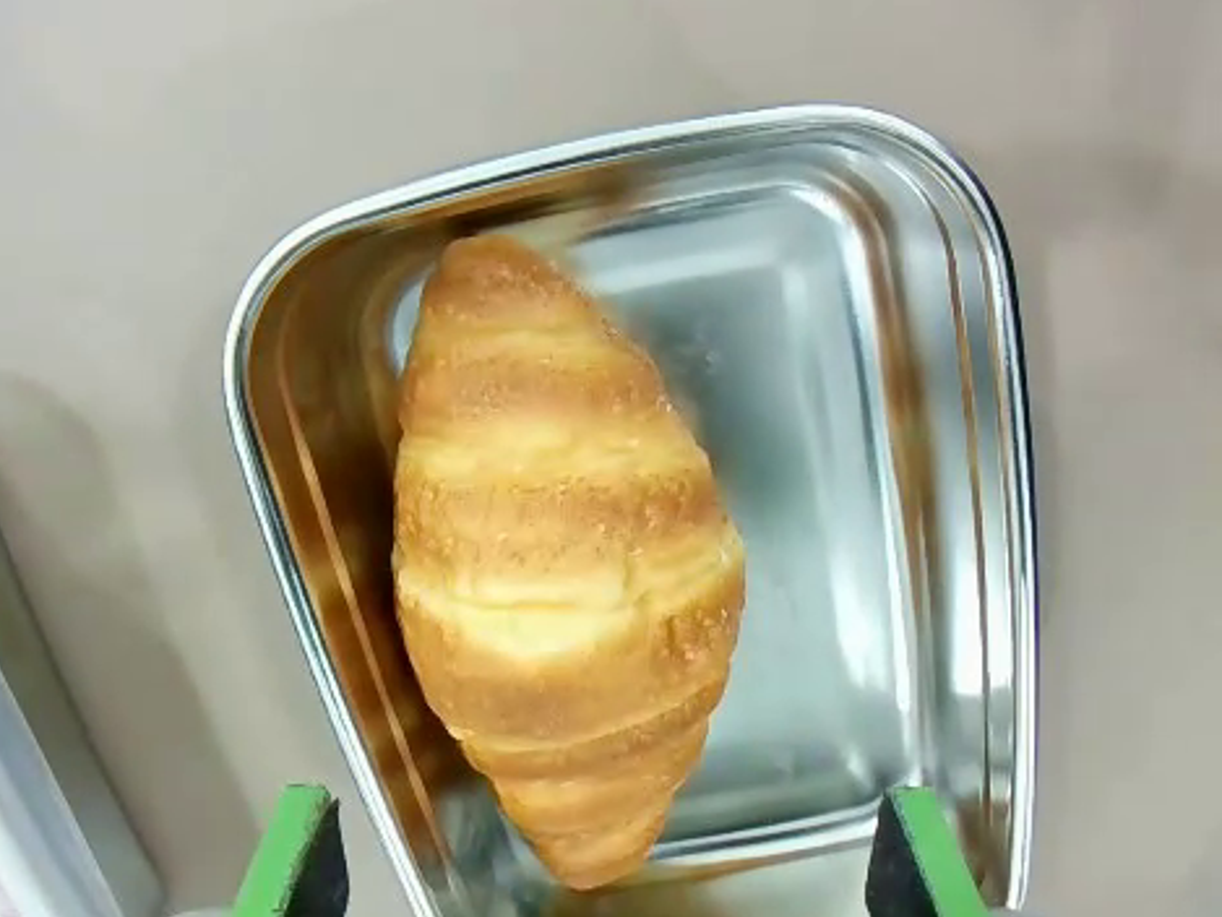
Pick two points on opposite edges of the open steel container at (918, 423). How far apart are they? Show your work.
Actual span ≈ 13.1 cm
Opposite edges: (304, 656), (1034, 515)
Apparent span = √((1034 − 304)² + (656 − 515)²) = 743 px
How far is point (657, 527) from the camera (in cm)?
16.7
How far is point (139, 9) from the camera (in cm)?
17.1
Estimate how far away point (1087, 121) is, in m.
0.174
